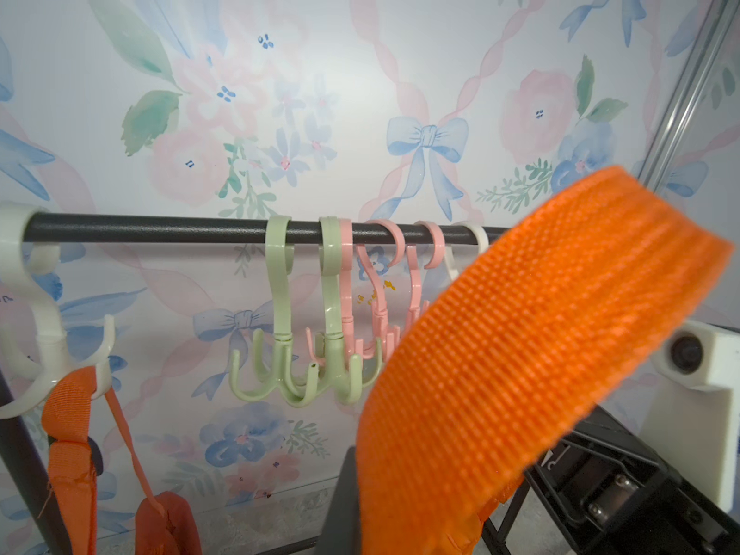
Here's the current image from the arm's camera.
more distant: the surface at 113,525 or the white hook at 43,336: the surface at 113,525
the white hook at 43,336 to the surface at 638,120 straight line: 89.0cm
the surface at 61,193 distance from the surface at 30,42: 13.2cm
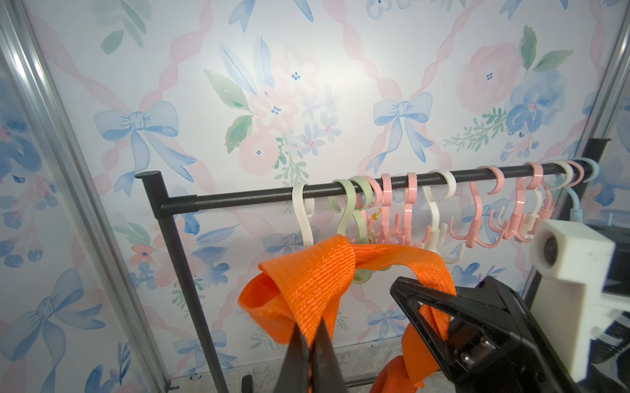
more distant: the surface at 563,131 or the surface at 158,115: the surface at 563,131
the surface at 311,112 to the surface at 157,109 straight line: 29.6cm
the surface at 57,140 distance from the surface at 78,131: 3.2cm
